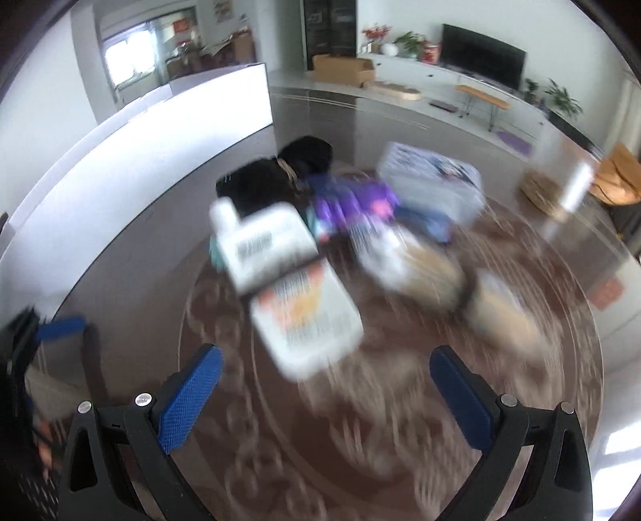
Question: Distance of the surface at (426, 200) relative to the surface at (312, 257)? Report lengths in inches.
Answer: It's about 4.2 inches.

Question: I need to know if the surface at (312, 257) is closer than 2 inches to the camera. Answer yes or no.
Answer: No

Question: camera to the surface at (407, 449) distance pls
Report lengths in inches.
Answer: Roughly 3.9 inches from the viewpoint.

